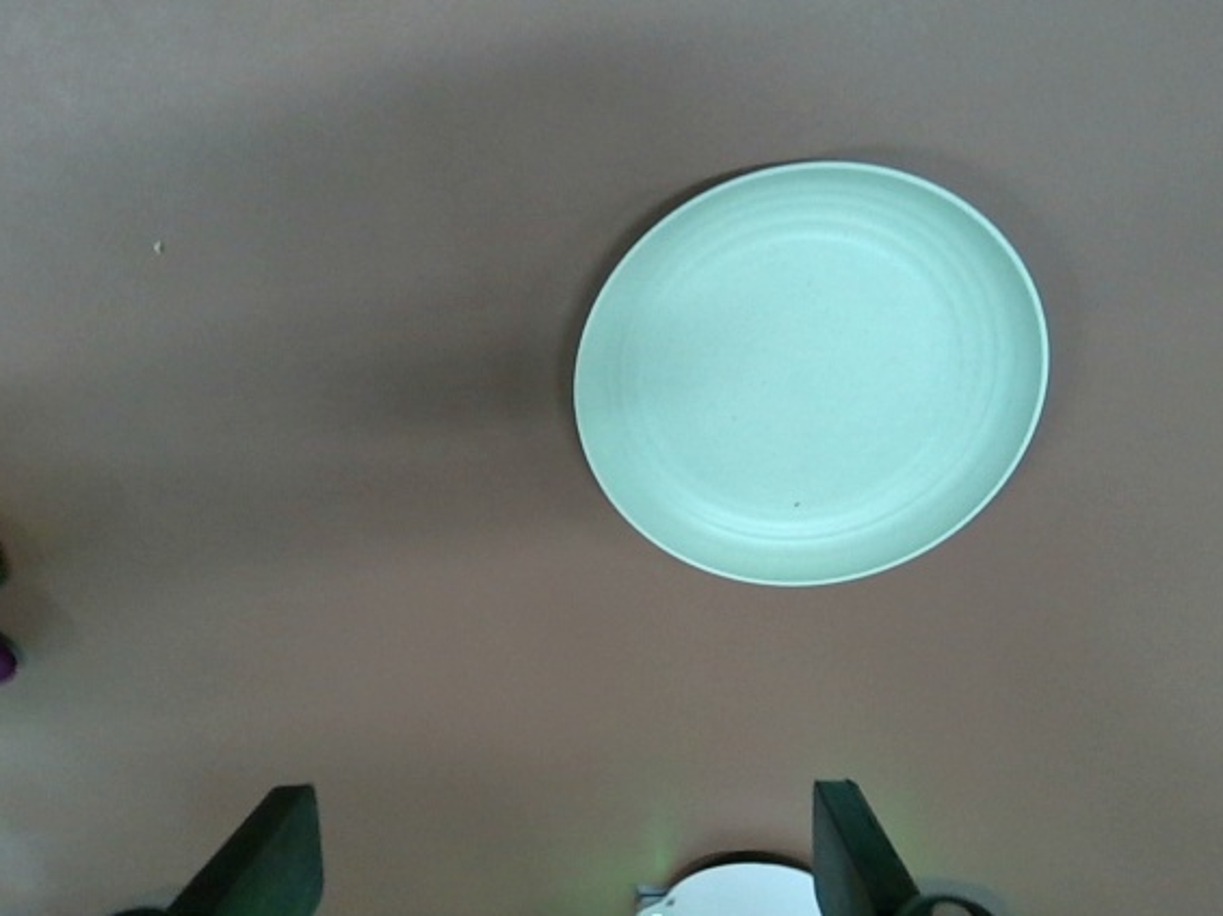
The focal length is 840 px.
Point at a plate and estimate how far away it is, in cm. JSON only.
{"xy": [812, 373], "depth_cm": 42.0}
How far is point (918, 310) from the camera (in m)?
0.40
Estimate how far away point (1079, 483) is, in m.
0.45
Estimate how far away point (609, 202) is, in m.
0.39
